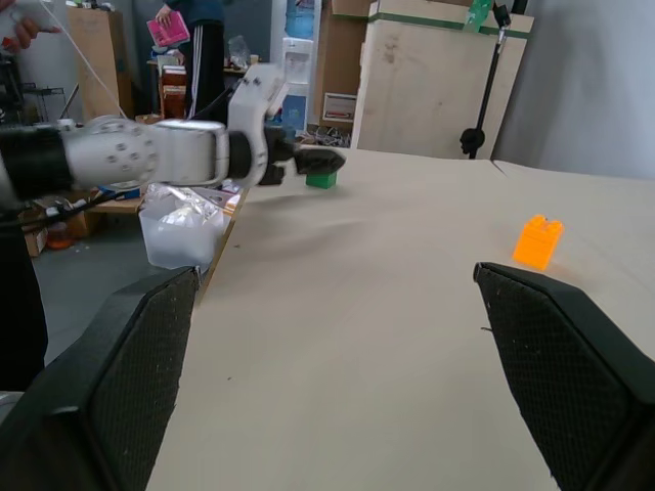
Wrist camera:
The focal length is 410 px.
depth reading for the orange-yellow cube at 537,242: 37.3 cm
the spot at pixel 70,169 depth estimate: 30.1 cm
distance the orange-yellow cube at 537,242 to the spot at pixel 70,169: 39.9 cm
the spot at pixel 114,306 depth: 7.2 cm
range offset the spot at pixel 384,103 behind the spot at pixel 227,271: 76.8 cm
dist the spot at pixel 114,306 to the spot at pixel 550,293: 8.0 cm
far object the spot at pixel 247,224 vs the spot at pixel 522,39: the spot at pixel 522,39
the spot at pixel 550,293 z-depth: 7.5 cm
